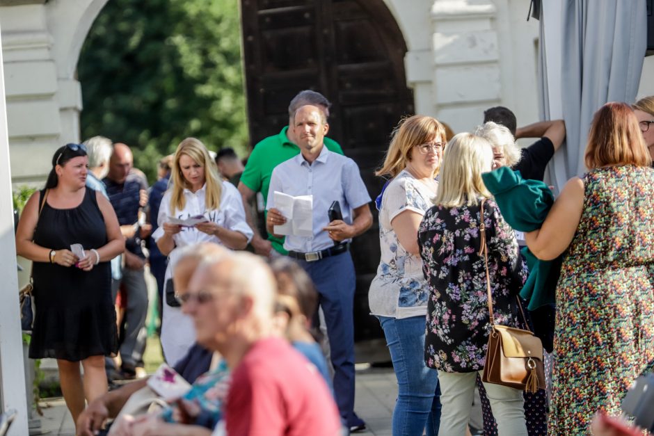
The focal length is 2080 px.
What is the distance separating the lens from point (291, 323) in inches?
218

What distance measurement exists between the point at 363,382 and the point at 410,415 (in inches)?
263

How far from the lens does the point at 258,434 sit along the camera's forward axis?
190 inches

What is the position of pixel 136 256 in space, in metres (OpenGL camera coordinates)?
(-1.61, -0.33, -17.56)

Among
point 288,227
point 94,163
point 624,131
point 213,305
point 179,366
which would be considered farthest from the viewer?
point 94,163

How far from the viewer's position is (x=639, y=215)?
8.46 meters

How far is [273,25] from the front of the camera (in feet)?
56.2

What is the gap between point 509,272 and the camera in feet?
29.1

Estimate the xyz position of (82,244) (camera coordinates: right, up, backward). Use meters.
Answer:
(-1.48, -0.16, -12.60)

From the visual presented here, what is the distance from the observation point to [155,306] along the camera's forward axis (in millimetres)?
26031

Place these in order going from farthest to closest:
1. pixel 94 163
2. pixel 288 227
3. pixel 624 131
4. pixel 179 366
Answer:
pixel 94 163 → pixel 288 227 → pixel 624 131 → pixel 179 366

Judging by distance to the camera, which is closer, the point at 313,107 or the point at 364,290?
the point at 313,107

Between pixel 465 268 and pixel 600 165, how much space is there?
0.74 m

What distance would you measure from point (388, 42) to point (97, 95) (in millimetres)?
33303

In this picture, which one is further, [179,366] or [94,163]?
[94,163]

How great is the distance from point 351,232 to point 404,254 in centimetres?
230

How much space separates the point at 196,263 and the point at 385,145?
37.7 feet

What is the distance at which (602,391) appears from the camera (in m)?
8.39

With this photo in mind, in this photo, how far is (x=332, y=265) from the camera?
1248 cm

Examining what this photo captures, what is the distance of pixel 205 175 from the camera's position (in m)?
12.6

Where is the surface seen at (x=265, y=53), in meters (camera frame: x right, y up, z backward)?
(-0.51, 1.36, -17.16)

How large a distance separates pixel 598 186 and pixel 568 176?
415 cm

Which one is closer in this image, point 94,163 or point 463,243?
point 463,243
